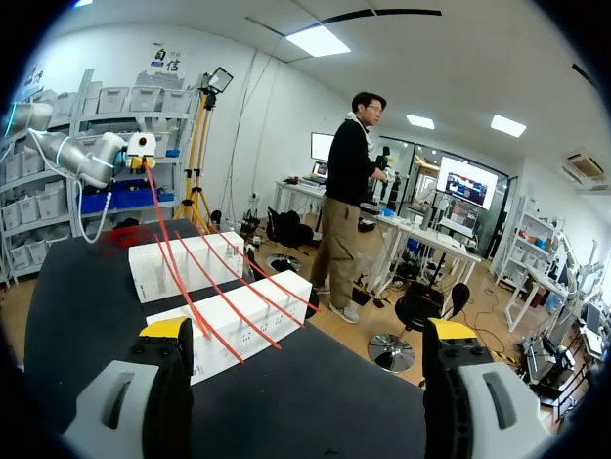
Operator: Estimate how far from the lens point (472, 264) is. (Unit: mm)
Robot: 1206 millimetres
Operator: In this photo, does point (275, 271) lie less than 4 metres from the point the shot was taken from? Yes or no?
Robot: yes
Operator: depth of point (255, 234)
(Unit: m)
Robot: 2.744 metres
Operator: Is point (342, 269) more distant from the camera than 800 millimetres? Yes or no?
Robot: yes
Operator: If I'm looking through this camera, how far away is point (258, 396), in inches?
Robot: 8.9 inches
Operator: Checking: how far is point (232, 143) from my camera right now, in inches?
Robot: 96.7 inches
